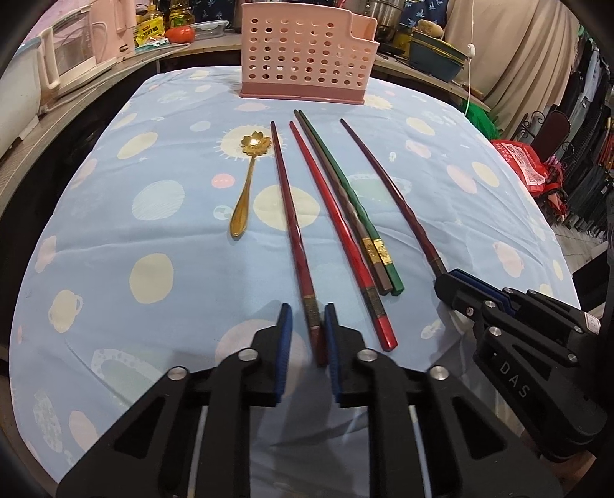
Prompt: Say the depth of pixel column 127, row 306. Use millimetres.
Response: 113 millimetres

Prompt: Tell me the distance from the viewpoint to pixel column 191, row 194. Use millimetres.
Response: 166 millimetres

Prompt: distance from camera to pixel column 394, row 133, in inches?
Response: 10.3 inches

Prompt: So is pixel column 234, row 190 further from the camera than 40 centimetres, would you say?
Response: no

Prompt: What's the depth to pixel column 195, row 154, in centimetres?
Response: 19.3 centimetres

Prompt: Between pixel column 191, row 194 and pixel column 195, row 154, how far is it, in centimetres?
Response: 5.6 centimetres

